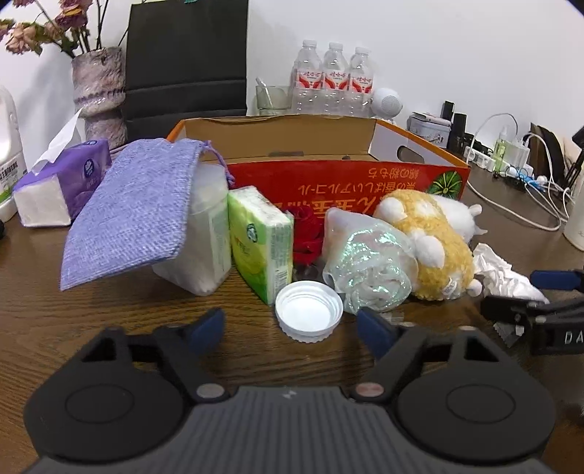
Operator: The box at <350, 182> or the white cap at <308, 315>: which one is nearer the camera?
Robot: The white cap is the nearer one.
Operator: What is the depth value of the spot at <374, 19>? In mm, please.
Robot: 471 millimeters from the camera.
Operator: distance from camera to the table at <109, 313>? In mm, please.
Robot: The depth is 157 millimeters.
